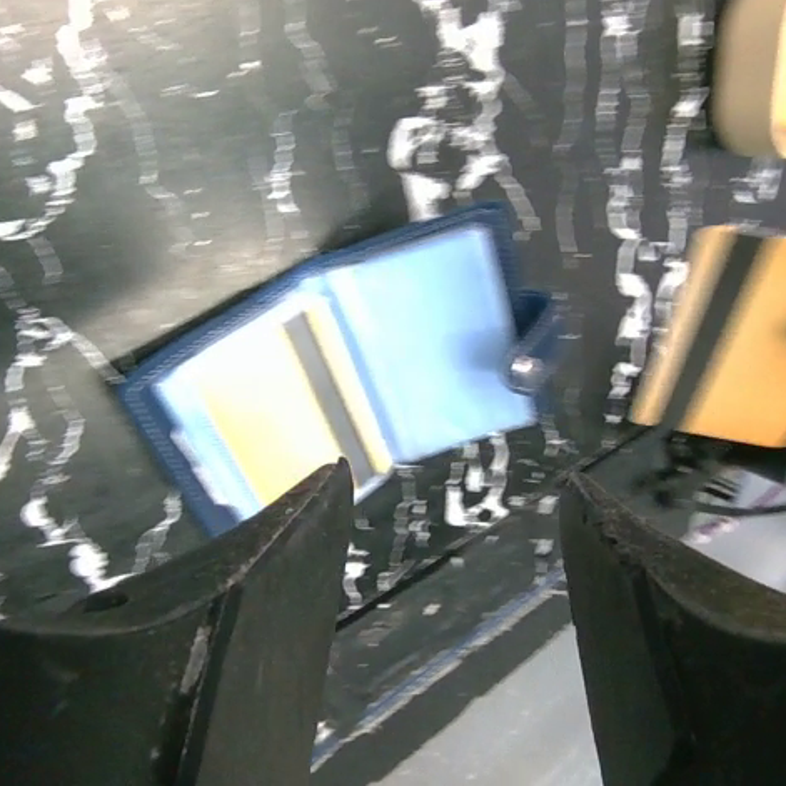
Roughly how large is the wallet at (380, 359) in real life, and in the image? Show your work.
Real span ≈ 15.5 cm
Edges: (157, 457), (535, 292)
Span in the image = √((535 - 157)² + (457 - 292)²) = 412 px
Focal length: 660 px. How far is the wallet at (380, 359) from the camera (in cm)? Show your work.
Depth = focal length × real span / span in the image = 660 × 15.5 / 412 = 24.8 cm
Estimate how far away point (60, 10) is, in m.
0.174
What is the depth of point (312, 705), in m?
0.105
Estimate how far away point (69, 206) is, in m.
0.189
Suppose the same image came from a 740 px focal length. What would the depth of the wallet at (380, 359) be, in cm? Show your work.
Depth = focal length × real span / span in the image = 740 × 15.5 / 412 = 27.8 cm
